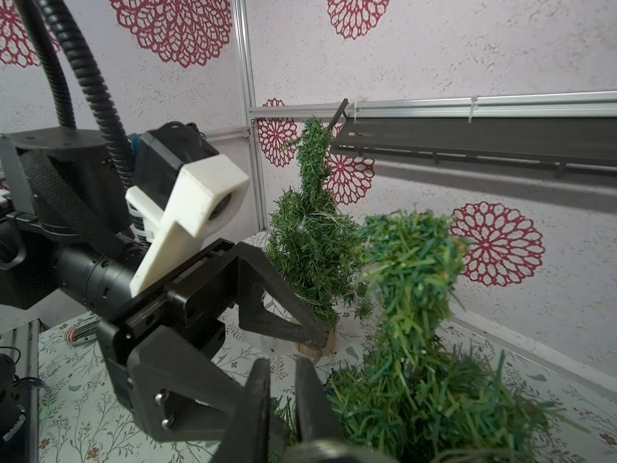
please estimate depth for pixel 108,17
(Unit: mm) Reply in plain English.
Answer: The z-distance from the camera to pixel 108,17 is 572mm.
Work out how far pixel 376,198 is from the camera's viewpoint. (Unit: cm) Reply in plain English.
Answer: The depth of pixel 376,198 is 69.9cm.
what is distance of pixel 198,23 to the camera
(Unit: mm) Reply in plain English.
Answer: The camera is separated from pixel 198,23 by 719mm.
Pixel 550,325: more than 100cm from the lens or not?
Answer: No
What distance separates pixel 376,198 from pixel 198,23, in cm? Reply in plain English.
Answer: The Euclidean distance from pixel 376,198 to pixel 198,23 measures 70.1cm.
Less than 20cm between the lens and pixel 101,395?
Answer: No
